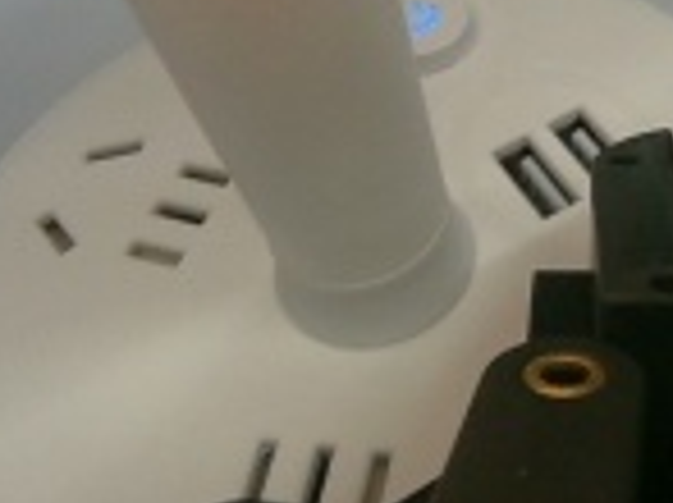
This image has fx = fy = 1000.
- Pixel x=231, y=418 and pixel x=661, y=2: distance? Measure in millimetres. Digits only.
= 115
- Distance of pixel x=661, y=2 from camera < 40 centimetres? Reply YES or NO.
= YES
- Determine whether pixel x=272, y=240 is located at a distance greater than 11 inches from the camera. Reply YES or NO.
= NO
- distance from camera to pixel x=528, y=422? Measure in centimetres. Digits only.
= 6.7
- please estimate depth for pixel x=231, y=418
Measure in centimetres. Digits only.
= 11.9
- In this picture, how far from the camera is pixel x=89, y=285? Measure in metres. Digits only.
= 0.134
